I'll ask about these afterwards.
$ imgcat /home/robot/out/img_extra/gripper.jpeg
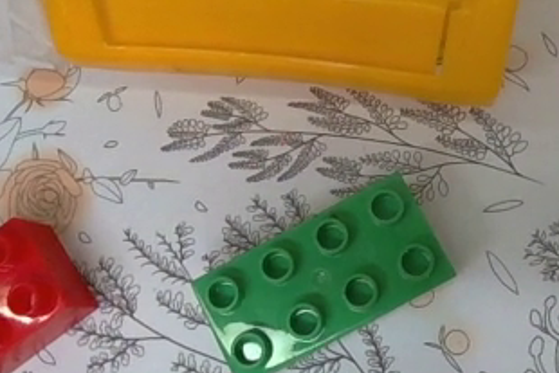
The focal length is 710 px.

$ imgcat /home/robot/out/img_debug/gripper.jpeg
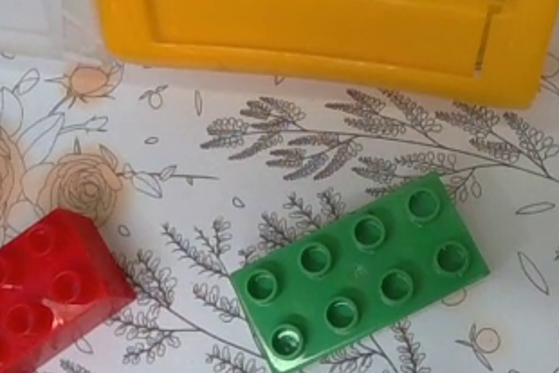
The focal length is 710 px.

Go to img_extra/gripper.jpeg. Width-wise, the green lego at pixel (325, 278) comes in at 1.2 in.
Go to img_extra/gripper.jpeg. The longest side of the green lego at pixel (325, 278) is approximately 2.5 in.
